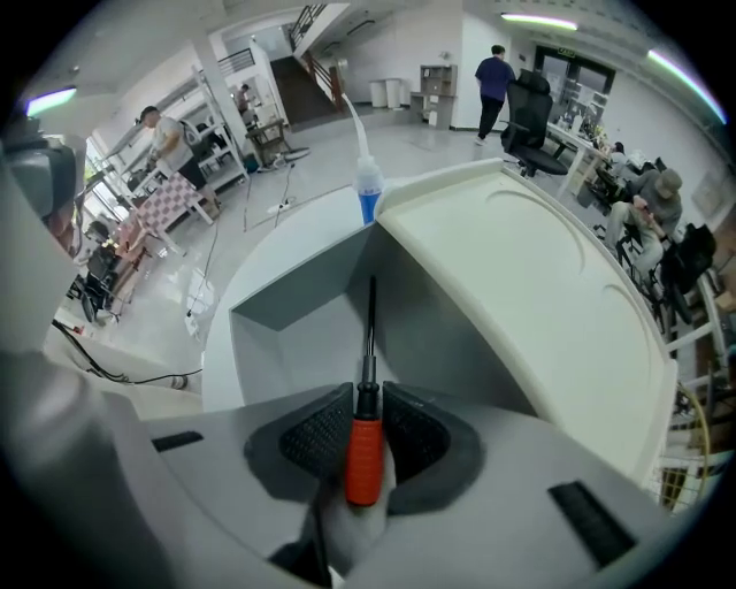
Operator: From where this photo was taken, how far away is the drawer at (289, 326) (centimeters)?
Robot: about 14.5 centimeters
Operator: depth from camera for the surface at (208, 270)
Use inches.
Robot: about 44.7 inches
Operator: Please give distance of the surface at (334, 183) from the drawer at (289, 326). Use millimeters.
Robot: about 1727 millimeters
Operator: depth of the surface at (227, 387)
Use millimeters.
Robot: about 122 millimeters
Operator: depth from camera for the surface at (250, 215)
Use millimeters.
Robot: about 1393 millimeters
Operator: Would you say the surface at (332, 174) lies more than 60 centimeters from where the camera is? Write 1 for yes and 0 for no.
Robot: 1
